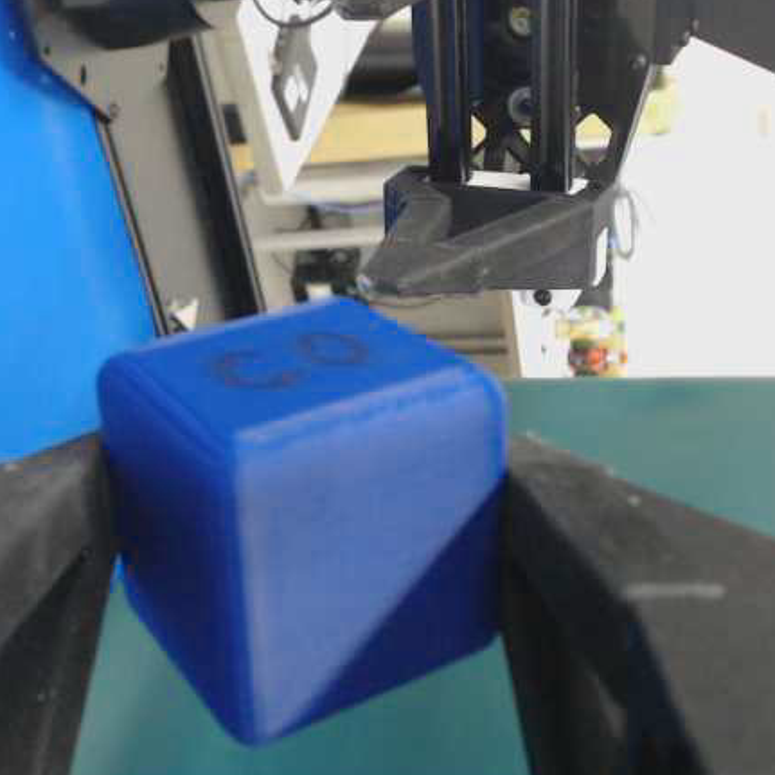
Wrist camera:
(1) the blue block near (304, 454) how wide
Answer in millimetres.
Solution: Roughly 51 millimetres.
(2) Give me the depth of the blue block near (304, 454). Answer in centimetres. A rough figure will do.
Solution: Roughly 13 centimetres.
